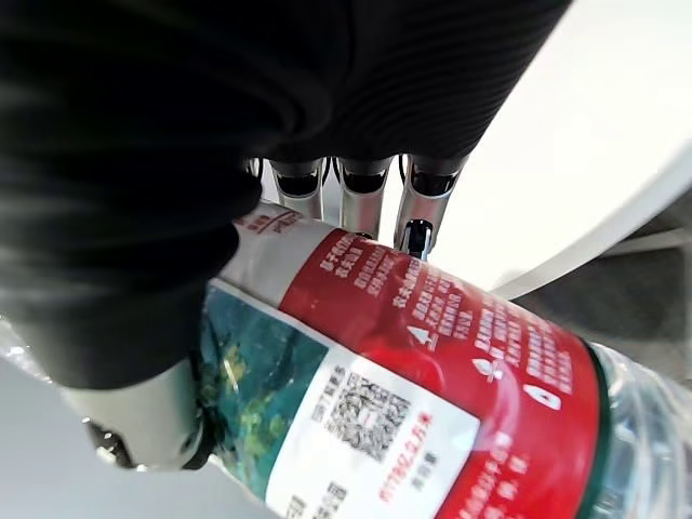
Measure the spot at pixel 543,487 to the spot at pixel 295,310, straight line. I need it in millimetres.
61
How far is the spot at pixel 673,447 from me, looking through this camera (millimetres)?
65
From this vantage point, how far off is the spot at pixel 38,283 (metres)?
0.046
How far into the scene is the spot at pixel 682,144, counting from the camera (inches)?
5.4
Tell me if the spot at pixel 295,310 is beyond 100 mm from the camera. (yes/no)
no
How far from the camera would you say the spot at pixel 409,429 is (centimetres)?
6.6
